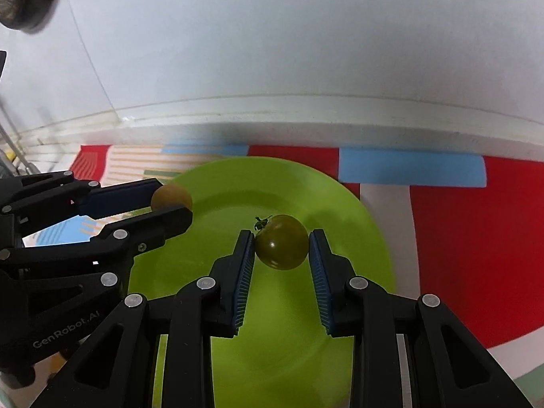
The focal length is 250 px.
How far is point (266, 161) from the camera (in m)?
0.215
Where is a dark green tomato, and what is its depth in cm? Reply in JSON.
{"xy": [282, 248], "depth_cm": 11.2}
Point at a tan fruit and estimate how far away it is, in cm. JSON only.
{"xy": [170, 198], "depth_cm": 14.3}
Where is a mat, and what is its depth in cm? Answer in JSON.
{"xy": [477, 236], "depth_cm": 15.3}
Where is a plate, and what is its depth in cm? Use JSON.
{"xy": [318, 192], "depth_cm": 18.9}
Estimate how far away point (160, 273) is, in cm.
16.7
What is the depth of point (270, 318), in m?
0.140
